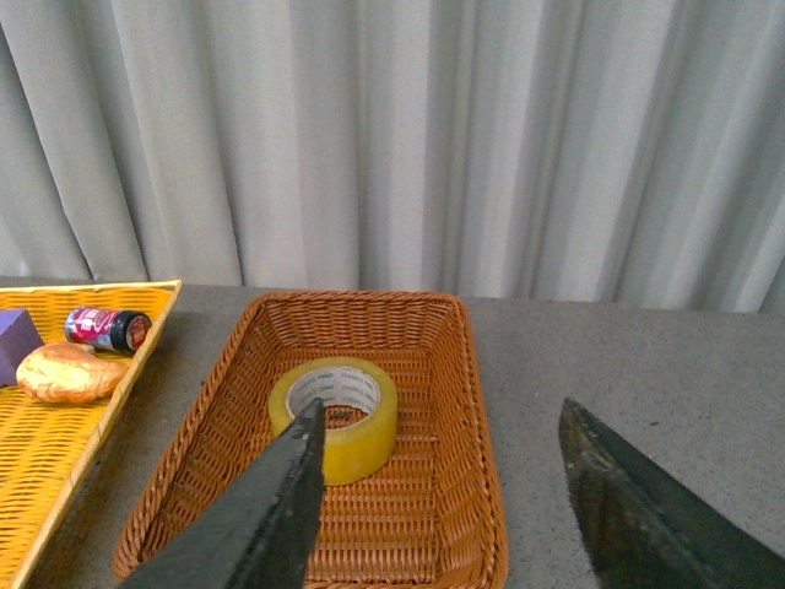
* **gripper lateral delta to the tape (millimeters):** 36 left
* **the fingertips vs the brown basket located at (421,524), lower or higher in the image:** higher
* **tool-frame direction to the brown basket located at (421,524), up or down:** down
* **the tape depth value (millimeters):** 383
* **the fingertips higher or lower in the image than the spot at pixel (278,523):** higher
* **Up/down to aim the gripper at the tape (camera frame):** down
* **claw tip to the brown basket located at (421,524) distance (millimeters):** 315
